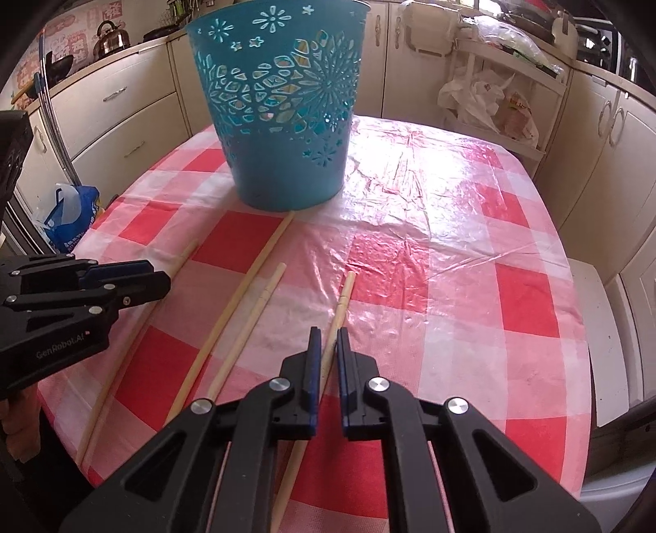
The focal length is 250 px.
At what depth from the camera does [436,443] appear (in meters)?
0.061

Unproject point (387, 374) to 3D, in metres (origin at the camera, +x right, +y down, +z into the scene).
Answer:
(0.029, 0.050, 0.118)

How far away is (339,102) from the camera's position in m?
0.136

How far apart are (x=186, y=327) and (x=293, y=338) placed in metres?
0.068

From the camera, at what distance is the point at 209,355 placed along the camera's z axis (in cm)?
12.4

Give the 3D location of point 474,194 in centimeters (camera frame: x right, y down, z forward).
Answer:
(14.3, -7.9, 21.1)

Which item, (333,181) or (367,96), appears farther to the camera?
(367,96)

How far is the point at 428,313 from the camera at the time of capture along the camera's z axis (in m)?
0.139

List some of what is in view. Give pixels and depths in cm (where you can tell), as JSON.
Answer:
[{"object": "blue bag", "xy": [70, 217]}, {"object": "white stool", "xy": [595, 328]}, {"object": "teal cut-out basket", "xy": [287, 164], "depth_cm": 15.9}]

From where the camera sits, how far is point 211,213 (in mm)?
196

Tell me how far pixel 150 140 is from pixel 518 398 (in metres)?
1.555

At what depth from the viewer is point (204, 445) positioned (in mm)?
49

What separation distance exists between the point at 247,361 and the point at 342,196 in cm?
14.9

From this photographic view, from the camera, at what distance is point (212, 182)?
227 millimetres

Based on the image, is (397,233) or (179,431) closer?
(179,431)

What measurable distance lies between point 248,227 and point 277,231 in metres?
0.024

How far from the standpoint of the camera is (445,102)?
2.039 feet

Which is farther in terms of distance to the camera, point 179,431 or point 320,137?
point 320,137
